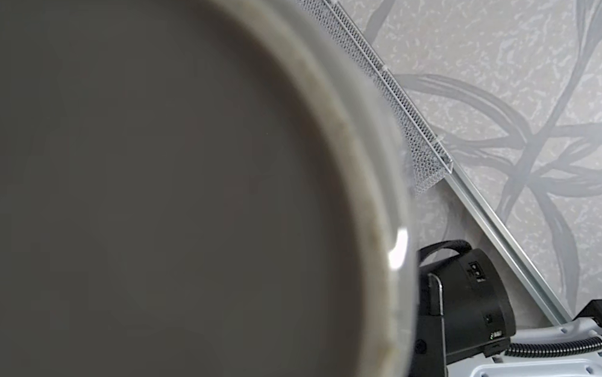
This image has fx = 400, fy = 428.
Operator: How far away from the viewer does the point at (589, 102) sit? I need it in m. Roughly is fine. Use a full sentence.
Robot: From the viewpoint of this photo, the point at (589, 102) is 0.62 meters away.
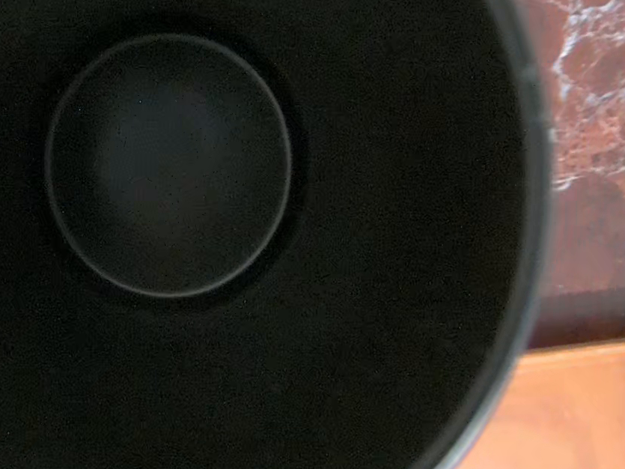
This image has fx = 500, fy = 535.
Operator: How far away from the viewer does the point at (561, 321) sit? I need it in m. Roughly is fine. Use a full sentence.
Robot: From the viewpoint of this photo, the point at (561, 321) is 0.21 meters away.
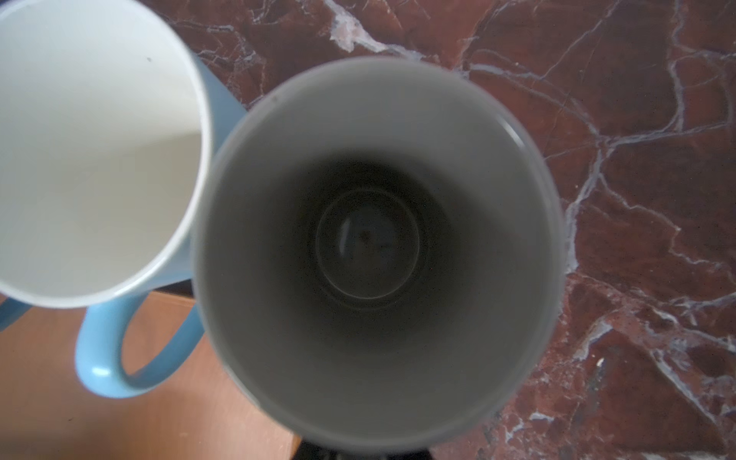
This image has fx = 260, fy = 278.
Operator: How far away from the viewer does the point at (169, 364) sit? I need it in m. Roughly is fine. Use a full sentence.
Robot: From the viewpoint of this photo, the point at (169, 364) is 0.10 meters away.
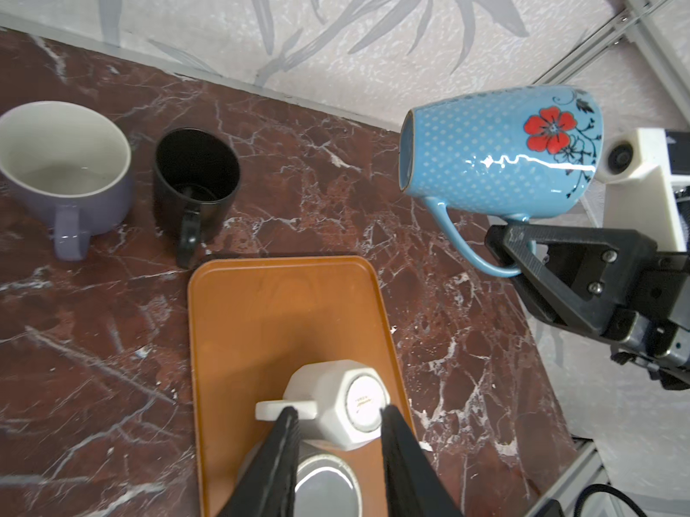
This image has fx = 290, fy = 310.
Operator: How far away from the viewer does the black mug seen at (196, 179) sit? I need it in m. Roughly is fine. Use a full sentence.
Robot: From the viewpoint of this photo, the black mug seen at (196, 179) is 0.34 meters away.
